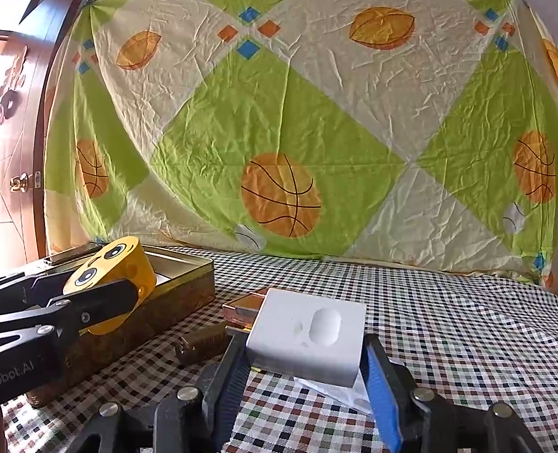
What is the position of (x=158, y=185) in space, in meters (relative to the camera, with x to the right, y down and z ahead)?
(-0.275, -0.099, 0.587)

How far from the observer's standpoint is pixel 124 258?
0.464ft

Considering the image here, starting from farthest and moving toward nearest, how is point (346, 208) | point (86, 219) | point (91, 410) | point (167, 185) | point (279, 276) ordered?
point (86, 219), point (167, 185), point (346, 208), point (279, 276), point (91, 410)

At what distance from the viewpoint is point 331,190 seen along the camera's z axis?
495 millimetres

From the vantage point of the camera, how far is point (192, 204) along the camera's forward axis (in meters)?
0.571

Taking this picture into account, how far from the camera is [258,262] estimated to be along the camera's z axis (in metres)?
0.514

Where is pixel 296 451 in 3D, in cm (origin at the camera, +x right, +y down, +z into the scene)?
(0.7, 13.5, 12.7)

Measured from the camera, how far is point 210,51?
0.497 metres

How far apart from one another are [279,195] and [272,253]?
4.79 inches

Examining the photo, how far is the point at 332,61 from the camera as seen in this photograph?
0.459 meters

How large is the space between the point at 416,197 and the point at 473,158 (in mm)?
149

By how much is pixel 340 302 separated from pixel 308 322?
0.017 metres

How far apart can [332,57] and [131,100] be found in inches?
17.81

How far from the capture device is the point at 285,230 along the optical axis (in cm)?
52.5

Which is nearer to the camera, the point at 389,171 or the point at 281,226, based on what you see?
the point at 389,171

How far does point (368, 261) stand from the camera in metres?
0.508

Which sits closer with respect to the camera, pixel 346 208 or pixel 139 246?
pixel 139 246

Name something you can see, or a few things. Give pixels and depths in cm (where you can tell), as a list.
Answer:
- white charger (307, 337): 10.3 cm
- dark roll (201, 346): 21.8 cm
- clear wrapper (341, 391)
